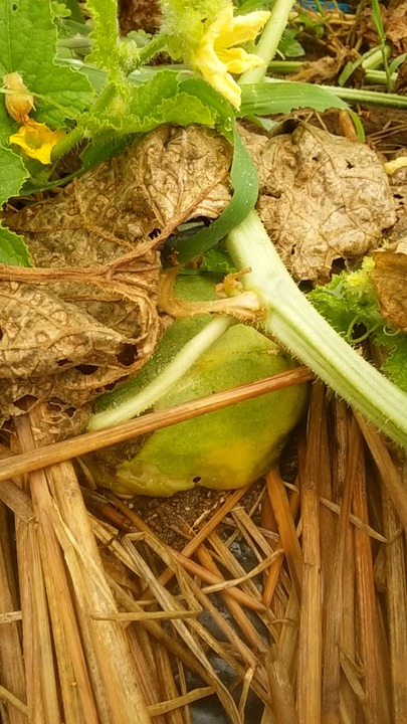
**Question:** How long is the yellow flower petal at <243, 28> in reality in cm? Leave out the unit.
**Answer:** 3.1

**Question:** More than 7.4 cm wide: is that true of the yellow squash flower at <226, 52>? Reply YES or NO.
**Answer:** NO.

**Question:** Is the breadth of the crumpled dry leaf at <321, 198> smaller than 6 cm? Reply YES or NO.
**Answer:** NO.

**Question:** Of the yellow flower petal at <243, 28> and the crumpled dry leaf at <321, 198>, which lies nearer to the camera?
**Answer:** yellow flower petal

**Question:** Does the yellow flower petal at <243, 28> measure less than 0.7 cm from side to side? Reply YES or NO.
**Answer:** NO.

